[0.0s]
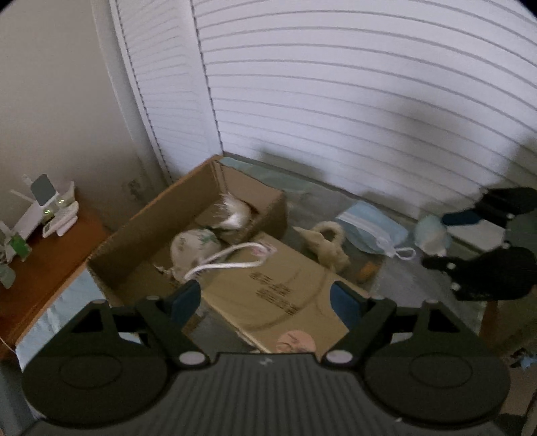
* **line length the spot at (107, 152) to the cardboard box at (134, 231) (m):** 0.649
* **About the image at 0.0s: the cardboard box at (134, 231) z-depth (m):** 0.286
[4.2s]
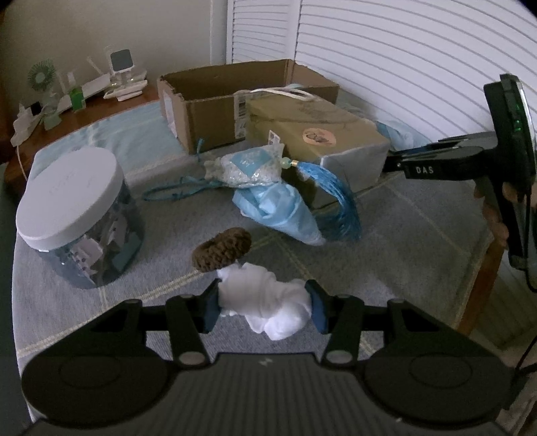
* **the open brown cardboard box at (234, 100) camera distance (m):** 0.245
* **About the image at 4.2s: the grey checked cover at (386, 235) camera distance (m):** 0.210
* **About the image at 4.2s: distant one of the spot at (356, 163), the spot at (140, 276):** spot at (356, 163)
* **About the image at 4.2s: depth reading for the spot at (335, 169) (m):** 0.197
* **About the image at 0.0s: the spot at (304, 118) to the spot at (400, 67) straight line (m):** 0.168
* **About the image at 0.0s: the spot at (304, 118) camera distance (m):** 0.348
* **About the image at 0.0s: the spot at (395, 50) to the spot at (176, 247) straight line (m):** 0.346
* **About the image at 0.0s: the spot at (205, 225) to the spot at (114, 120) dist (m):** 0.671
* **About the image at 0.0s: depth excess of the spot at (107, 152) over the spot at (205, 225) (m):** 0.387
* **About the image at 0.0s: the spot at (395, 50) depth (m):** 0.199
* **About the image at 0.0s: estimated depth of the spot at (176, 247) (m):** 0.290
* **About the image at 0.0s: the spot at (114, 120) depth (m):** 0.695
